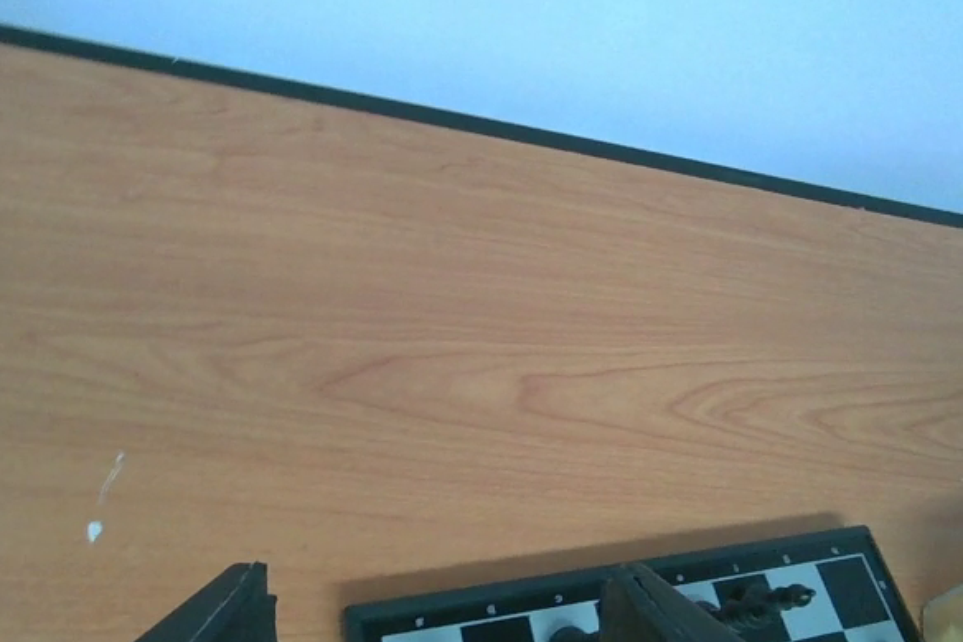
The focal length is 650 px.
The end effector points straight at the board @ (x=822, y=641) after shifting 7.2 inches to the right and 6.7 inches down.
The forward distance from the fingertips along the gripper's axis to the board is 6.0 inches.
